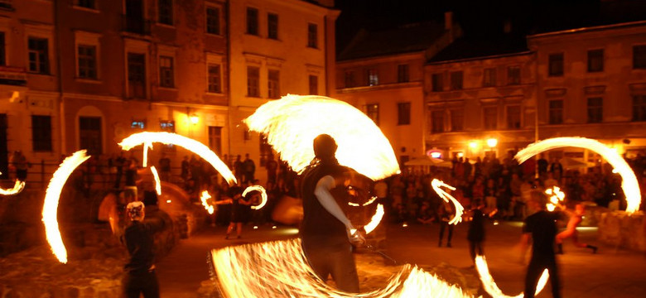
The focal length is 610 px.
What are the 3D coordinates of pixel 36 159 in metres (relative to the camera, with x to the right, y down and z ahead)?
(-11.38, 0.41, 24.42)

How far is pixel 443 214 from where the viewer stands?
15.5 metres

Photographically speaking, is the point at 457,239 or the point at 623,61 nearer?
the point at 457,239

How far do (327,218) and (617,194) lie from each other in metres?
17.1

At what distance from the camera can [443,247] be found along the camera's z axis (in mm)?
14992

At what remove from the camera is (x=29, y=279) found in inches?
334

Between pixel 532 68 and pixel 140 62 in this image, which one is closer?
pixel 140 62

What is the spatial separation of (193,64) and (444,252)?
66.1 feet

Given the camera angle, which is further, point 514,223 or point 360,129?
point 514,223

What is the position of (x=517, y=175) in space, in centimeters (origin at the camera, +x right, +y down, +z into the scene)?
(648, 87, 2048)

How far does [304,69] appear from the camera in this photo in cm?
3628

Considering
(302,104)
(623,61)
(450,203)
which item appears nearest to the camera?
(302,104)

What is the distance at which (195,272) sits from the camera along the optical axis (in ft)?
38.6

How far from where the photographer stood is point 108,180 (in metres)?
20.6

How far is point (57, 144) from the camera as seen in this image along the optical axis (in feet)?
82.6

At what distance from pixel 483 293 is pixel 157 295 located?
5054 mm

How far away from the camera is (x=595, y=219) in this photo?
18.6 m

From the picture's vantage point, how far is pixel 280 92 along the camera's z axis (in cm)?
3488

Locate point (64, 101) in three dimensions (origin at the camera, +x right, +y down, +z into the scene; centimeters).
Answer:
(-1076, -198, 2552)

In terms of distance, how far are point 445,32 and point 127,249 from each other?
4322cm

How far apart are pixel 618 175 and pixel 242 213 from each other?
1256cm

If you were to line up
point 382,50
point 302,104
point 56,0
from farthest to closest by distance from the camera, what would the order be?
point 382,50 → point 56,0 → point 302,104

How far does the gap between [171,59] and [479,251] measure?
2197 cm
